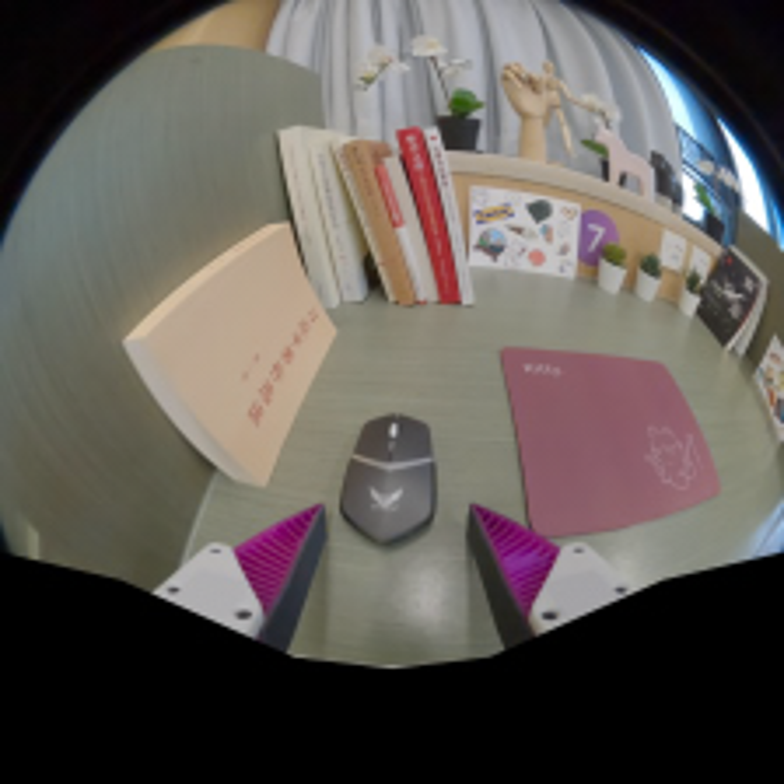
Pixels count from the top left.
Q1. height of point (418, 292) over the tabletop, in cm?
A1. Around 2.1 centimetres.

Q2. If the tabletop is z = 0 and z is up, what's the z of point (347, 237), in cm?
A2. Around 10.1 centimetres.

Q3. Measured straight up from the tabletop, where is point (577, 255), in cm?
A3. Around 4.2 centimetres.

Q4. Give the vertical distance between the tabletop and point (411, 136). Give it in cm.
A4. Around 23.2 centimetres.

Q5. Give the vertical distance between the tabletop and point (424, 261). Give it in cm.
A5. Around 6.4 centimetres.

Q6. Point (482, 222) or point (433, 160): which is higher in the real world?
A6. Point (433, 160).

